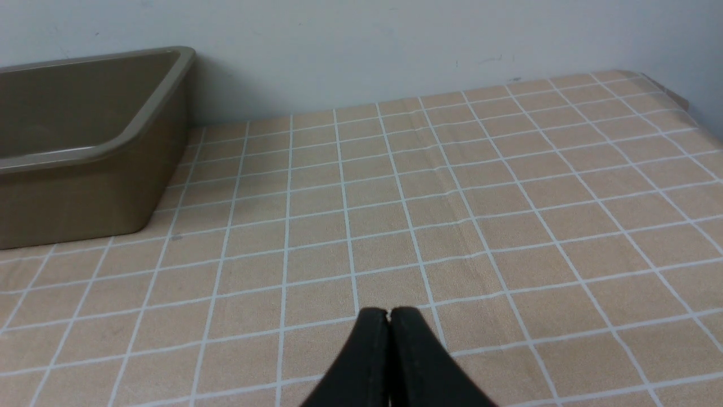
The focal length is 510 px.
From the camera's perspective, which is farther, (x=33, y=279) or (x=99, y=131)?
(x=99, y=131)

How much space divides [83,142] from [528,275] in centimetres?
48.7

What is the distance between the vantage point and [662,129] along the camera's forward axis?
46.5 centimetres

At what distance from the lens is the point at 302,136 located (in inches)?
21.04

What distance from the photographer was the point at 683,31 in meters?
0.563

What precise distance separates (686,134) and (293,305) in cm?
37.2

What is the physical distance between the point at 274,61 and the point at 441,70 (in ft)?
0.599

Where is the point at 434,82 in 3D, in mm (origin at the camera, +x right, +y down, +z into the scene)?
(70, -146, 577)

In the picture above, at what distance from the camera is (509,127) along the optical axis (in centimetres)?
50.1

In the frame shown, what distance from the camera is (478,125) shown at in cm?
51.1

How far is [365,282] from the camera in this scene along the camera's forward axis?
0.347m

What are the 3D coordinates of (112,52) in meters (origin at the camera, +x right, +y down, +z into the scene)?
(-0.269, -0.165, 0.533)

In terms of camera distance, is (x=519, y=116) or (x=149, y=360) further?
(x=519, y=116)

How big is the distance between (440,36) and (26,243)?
43.3 cm

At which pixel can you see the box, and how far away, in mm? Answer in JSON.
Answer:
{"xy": [85, 186], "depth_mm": 376}

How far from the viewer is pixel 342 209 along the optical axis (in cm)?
42.0

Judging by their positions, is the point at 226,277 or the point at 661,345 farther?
the point at 226,277

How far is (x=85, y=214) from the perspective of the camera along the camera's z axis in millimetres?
400
